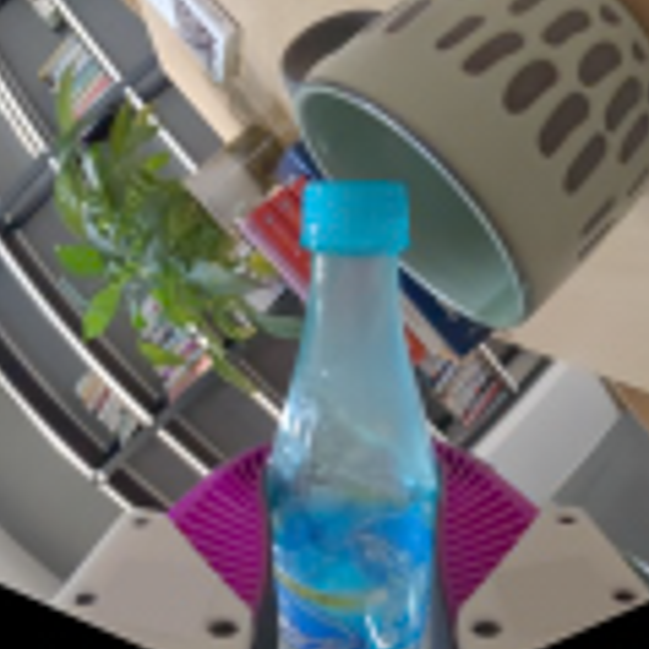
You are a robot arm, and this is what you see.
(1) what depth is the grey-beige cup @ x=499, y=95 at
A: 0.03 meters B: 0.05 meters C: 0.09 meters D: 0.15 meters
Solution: C: 0.09 meters
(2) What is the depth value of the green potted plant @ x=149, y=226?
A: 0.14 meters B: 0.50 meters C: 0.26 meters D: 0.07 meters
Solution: B: 0.50 meters
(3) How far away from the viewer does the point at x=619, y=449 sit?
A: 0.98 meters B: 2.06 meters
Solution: B: 2.06 meters
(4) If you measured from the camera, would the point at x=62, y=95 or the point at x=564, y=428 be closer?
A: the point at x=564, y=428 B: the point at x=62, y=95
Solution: B: the point at x=62, y=95
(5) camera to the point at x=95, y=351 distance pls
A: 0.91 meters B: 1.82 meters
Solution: B: 1.82 meters
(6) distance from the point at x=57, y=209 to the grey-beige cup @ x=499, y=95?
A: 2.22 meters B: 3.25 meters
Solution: A: 2.22 meters
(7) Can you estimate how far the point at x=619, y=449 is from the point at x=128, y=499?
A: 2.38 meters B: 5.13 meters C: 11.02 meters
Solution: A: 2.38 meters
